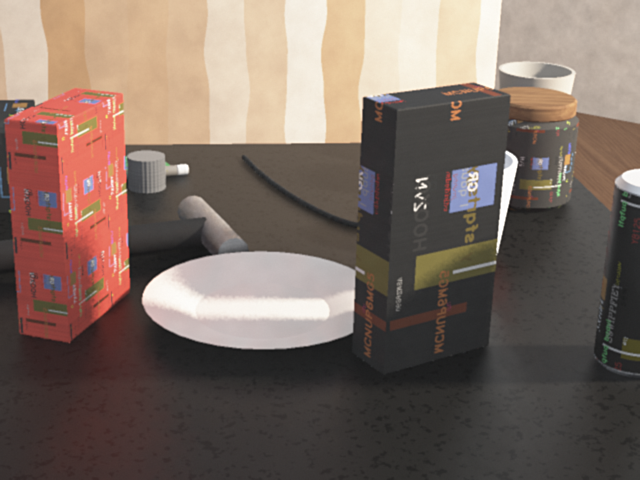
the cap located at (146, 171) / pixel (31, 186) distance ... 33.2 cm
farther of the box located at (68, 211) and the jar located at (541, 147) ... the jar
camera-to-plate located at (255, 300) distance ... 88.4 cm
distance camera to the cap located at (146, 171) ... 111.2 cm
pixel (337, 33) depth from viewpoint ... 149.0 cm
